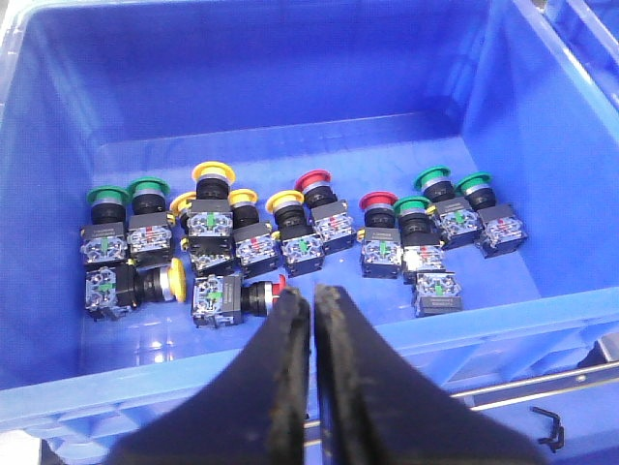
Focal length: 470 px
(1) Range to pixel (585, 350)? A rough figure will do.
Solution: 339 millimeters
(2) Give me the depth of pixel (351, 54). A rough figure will do.
Solution: 473 millimeters
(3) Is pixel (14, 415) nearer to the camera than pixel (85, 263), or the other way round?
Solution: pixel (14, 415)
(4) Which is at a greater distance from the camera, pixel (278, 152) or pixel (179, 233)?
Solution: pixel (278, 152)
